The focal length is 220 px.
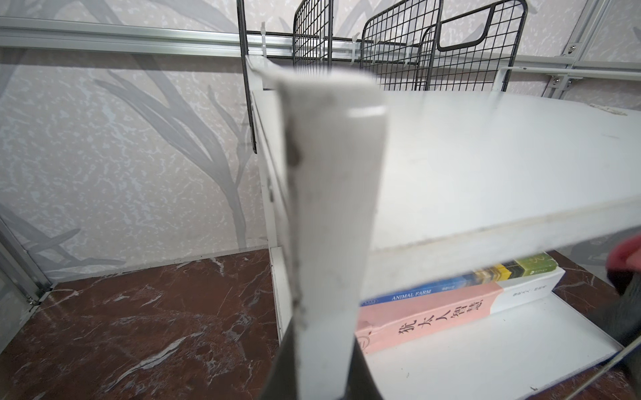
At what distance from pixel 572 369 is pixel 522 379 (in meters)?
0.049

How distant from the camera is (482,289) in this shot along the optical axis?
20.4 cm

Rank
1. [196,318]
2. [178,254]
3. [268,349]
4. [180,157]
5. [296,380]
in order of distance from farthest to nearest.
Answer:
[178,254], [180,157], [196,318], [268,349], [296,380]

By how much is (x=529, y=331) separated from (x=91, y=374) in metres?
0.545

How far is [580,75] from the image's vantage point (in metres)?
0.522

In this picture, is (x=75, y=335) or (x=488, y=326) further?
(x=75, y=335)

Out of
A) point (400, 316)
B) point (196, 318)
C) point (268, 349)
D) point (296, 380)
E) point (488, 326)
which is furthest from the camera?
point (196, 318)

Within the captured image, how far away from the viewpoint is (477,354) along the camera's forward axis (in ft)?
0.635

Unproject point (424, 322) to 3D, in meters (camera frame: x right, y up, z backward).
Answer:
(0.092, -0.101, -0.196)

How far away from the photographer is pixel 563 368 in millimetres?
187

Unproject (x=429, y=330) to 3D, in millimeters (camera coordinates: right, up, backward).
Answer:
(100, -112, -203)

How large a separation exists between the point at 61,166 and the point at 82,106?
109 millimetres

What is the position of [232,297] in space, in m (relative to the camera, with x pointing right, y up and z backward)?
(-0.164, -0.175, -0.425)

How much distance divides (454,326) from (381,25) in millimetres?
456

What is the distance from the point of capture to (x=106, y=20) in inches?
12.26

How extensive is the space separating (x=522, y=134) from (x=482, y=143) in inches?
1.33

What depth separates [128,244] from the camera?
470mm

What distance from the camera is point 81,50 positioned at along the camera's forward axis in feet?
0.991

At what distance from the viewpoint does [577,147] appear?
0.086 meters

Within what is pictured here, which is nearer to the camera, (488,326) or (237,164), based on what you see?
(488,326)

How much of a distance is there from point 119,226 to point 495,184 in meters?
0.594

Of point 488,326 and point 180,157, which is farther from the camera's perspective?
point 180,157

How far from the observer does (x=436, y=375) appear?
179 mm
